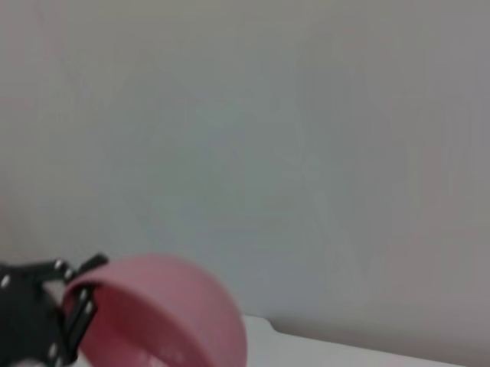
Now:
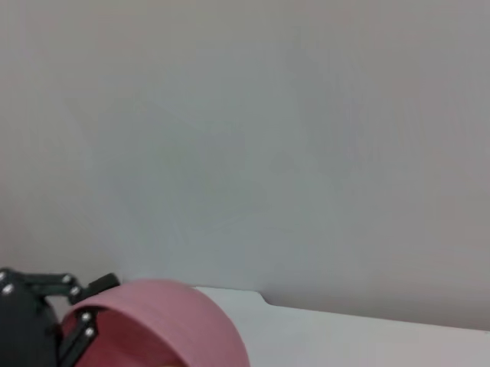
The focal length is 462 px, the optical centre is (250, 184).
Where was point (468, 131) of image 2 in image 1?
[480, 176]
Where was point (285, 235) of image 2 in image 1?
[296, 265]
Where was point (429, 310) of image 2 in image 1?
[436, 347]
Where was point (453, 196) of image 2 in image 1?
[463, 237]
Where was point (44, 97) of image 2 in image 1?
[68, 117]
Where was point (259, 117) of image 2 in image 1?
[276, 149]
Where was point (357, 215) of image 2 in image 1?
[368, 249]
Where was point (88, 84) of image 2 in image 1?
[112, 108]
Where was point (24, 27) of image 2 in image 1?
[55, 51]
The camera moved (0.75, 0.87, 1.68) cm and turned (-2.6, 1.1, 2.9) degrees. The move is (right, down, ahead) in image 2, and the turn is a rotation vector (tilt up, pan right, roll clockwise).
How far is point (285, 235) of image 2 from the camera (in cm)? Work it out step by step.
Match in image 1: (296, 265)
Lens distortion: small
Corrected for the turn = (296, 265) rotated by (2.6, -1.1, -2.9) degrees = (290, 241)
Disparity in y = 241 - 235 = 6 px, too small to triangulate
Depth ≈ 57.6 cm
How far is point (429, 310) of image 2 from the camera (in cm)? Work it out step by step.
Match in image 1: (436, 347)
Lens distortion: small
Corrected for the turn = (436, 347) rotated by (2.6, -1.1, -2.9) degrees = (430, 314)
Disparity in y = 314 - 310 = 4 px, too small to triangulate
Depth ≈ 49.7 cm
